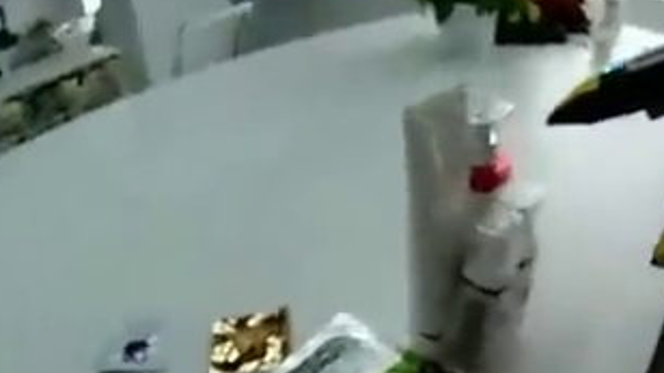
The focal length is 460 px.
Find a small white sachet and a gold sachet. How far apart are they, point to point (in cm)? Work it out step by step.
Small white sachet: pixel (132, 350), depth: about 33.9 cm
Gold sachet: pixel (249, 339), depth: about 34.0 cm
Offset across the image: about 9.9 cm
Depth offset = 34.0 - 33.9 = 0.1 cm
Distance = sqrt(offset across the image^2 + depth offset^2) = sqrt(9.9^2 + 0.1^2) = 9.9 cm
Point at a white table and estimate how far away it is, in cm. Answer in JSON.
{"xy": [171, 188], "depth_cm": 57.6}
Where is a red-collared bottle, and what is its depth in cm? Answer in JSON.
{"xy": [496, 220], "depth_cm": 23.3}
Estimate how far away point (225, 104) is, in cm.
86.4
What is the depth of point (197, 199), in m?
0.54
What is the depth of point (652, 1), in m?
1.47
